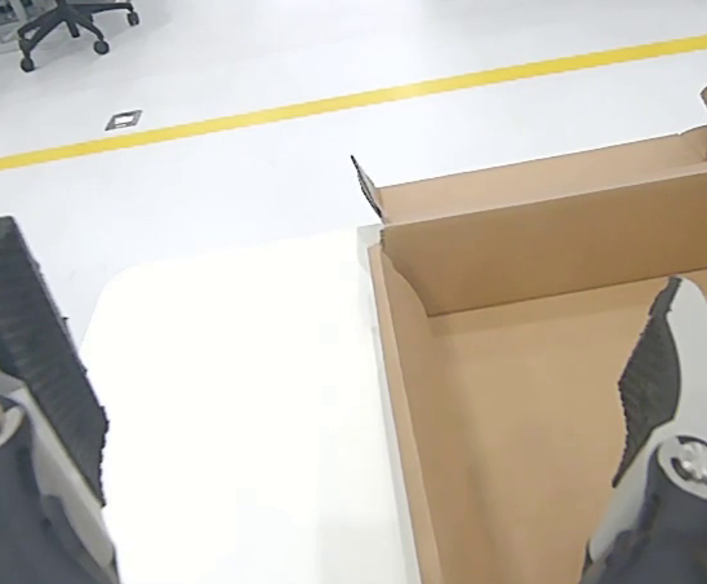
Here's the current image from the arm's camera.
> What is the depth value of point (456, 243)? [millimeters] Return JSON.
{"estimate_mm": 385}
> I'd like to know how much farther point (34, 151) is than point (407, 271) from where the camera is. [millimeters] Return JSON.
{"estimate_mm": 1816}
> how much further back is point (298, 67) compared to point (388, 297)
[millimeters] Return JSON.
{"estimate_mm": 2019}
